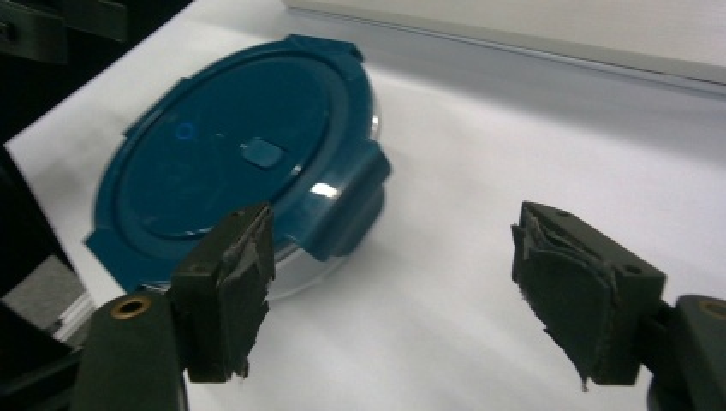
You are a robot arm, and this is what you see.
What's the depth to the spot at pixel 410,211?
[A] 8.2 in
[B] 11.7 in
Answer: [A]
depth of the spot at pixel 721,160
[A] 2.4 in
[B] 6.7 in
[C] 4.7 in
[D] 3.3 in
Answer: [B]
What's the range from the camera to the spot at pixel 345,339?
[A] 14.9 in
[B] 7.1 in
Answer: [B]
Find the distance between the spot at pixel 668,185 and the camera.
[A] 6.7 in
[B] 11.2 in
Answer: [A]
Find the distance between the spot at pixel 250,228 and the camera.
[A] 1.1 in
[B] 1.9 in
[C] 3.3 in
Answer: [C]
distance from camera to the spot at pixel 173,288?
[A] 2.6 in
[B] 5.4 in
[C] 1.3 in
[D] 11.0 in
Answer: [A]
